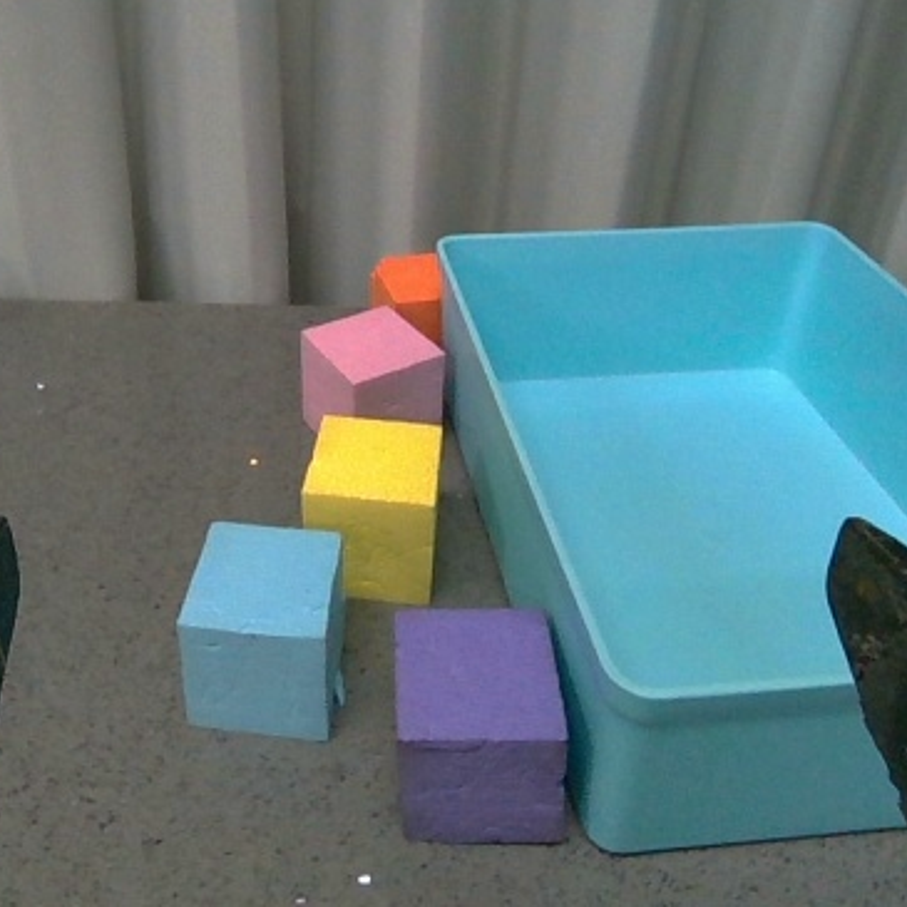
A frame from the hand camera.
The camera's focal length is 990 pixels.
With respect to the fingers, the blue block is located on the left.
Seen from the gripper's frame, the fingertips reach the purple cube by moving 47 mm right, 218 mm down and 148 mm forward.
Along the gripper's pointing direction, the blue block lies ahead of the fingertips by 190 mm.
